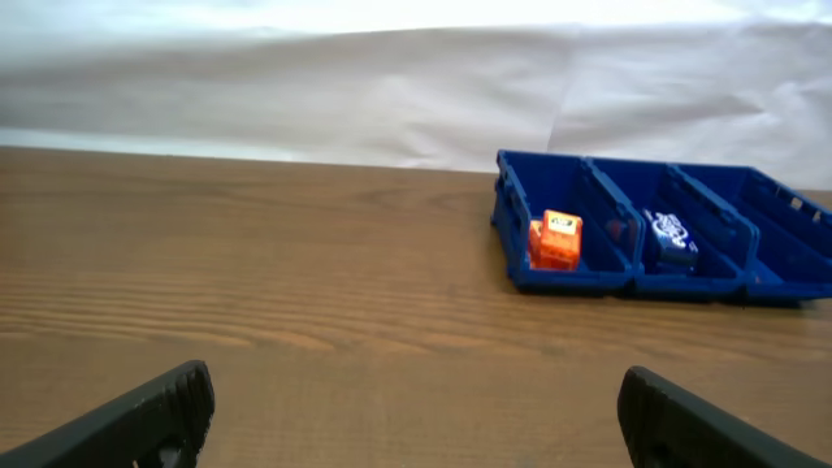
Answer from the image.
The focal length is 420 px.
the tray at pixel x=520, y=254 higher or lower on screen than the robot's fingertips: higher
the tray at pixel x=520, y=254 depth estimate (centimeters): 38.5
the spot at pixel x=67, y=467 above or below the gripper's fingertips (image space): below
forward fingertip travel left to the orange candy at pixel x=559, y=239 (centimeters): 28.5
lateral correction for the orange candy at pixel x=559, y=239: right
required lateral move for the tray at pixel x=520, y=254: right
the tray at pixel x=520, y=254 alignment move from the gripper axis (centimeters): 8.6 to the right, then 11.3 down
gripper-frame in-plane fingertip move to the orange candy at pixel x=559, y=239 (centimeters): 12.3 to the right, then 10.4 down
